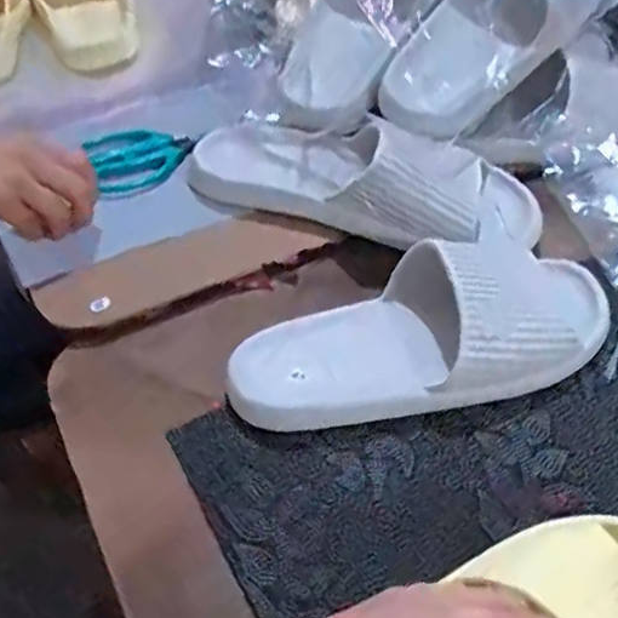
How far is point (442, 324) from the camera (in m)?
0.45
